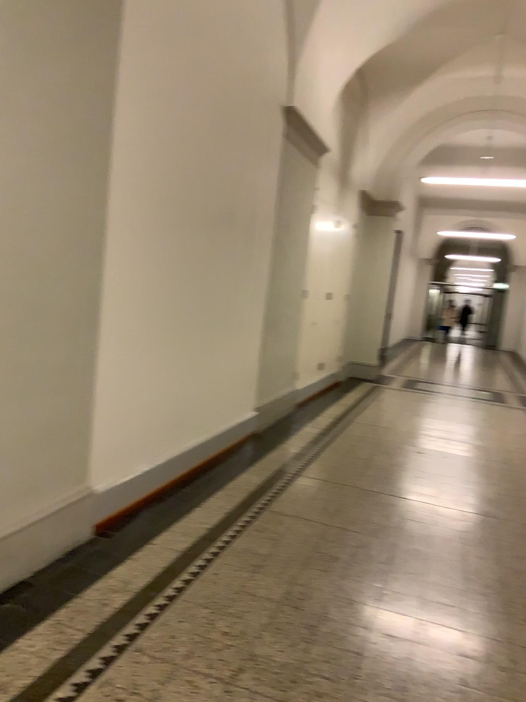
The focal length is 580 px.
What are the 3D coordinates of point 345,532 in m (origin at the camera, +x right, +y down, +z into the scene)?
(0.49, 1.12, 3.46)

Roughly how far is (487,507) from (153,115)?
11.1ft

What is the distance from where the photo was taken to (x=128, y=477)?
11.0 feet

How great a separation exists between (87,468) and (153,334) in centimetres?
86

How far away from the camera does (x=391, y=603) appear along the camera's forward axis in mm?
2709

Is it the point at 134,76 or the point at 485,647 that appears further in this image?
the point at 134,76

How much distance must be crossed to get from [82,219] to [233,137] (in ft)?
5.79

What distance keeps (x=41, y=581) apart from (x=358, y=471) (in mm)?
2716

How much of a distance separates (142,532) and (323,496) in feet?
4.53

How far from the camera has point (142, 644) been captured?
7.31 ft

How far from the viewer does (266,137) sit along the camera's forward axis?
183 inches

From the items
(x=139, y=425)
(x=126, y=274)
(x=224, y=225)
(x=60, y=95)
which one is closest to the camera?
(x=60, y=95)

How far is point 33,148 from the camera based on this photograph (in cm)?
229

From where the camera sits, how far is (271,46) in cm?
452

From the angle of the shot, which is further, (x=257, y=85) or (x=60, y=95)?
(x=257, y=85)

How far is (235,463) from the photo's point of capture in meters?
4.56

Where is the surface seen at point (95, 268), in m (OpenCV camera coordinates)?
(-0.80, -0.36, 2.79)

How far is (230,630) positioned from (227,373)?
2.39 m

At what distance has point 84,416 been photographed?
2.87m

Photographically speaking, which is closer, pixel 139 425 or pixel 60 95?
pixel 60 95

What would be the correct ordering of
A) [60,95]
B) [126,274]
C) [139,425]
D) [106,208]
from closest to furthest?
[60,95] → [106,208] → [126,274] → [139,425]

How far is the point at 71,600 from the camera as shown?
244 cm

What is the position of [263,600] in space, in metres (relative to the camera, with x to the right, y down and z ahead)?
(0.00, 1.15, 2.61)
